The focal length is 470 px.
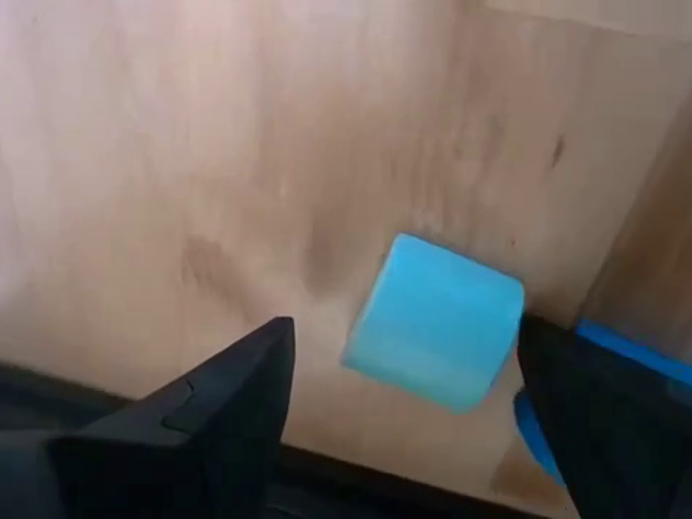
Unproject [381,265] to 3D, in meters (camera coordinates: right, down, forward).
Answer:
(0.008, 0.001, 0.105)

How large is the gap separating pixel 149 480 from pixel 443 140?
0.07 metres

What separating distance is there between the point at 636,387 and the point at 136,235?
0.365 ft

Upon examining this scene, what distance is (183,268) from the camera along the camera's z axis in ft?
0.39

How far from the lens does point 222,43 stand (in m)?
0.09

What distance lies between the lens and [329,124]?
92mm

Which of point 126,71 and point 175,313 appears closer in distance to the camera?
point 126,71

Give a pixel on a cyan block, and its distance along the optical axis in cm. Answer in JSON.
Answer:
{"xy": [434, 322], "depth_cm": 9.1}

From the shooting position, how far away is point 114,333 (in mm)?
138

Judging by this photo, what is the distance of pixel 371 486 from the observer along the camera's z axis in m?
0.13

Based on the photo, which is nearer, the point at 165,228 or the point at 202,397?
the point at 202,397

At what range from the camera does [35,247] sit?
0.13m

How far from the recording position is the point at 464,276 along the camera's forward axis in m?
0.09

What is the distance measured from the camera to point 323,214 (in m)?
0.10

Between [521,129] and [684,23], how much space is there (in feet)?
0.09

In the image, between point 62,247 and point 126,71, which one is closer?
point 126,71

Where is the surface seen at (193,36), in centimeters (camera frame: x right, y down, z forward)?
(-2.9, -4.2, 9.0)

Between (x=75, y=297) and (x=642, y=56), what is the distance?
14.6cm
